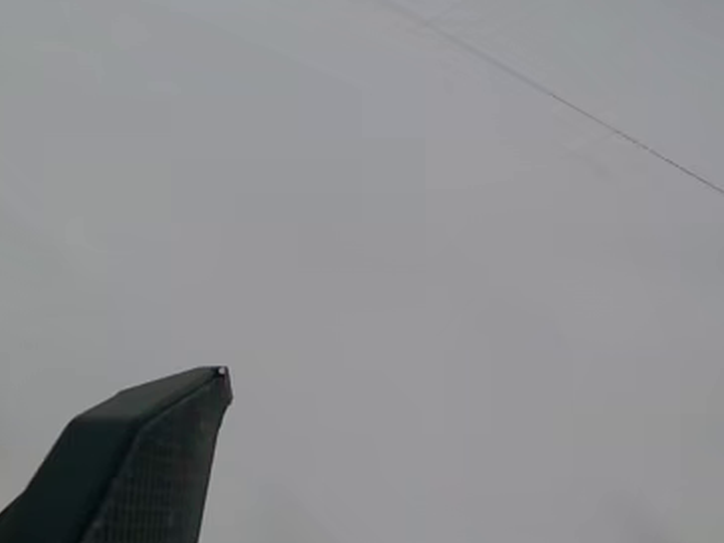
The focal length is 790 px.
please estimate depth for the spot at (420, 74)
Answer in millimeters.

315 millimeters

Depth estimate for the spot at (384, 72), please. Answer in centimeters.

31.5 centimeters

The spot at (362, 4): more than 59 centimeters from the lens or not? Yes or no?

no

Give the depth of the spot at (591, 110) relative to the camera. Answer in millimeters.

300 millimeters

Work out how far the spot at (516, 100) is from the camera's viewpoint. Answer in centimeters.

30.3 centimeters

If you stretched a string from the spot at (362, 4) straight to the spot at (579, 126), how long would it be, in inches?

4.7 inches

